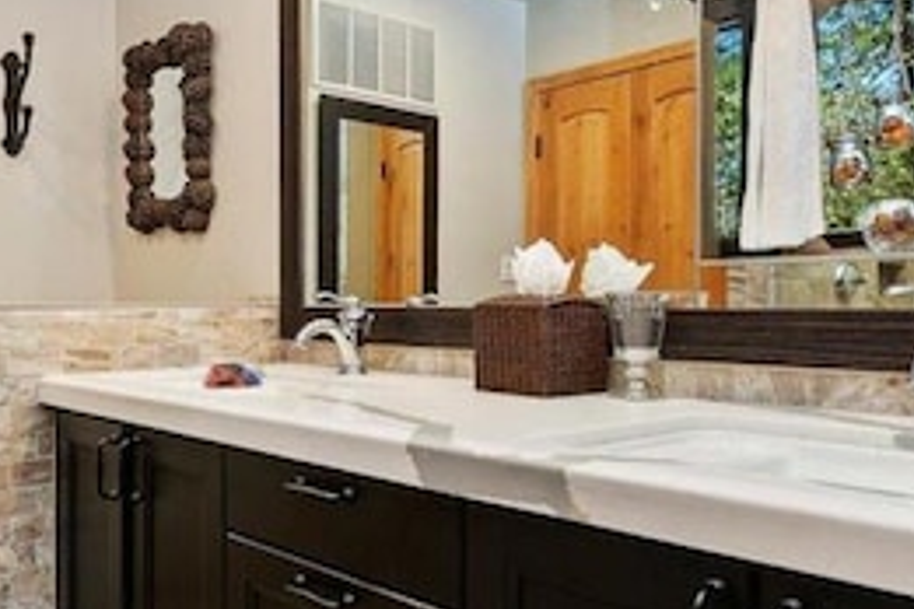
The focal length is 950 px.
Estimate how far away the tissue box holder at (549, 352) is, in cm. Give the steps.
Edge pixels: (471, 346), (610, 346)
True size ≈ 24.0 cm
Size in the image = 610 - 471 = 139 px
Distance from the camera = focal length · true size / size in the image = 950 · 24.0 / 139 = 164.0 cm
